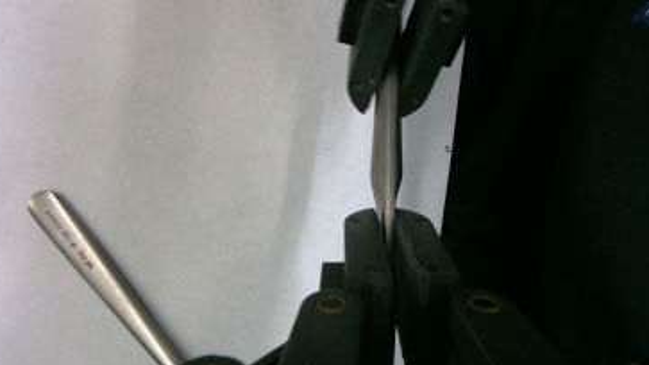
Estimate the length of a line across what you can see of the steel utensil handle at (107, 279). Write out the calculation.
True span ≈ 1.2 cm
Endpoints: (95, 290), (119, 270)
Span in the image = √((119 - 95)² + (290 - 270)²) = 31 px
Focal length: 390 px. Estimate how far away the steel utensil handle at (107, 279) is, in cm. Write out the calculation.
Depth = focal length × true span / span in the image = 390 × 1.2 / 31 = 15.1 cm
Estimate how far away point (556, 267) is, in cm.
19.4
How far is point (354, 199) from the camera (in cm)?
16.7
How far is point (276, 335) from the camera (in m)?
0.163
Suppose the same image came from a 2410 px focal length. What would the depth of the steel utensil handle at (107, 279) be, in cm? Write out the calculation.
Depth = focal length × true span / span in the image = 2410 × 1.2 / 31 = 93.3 cm
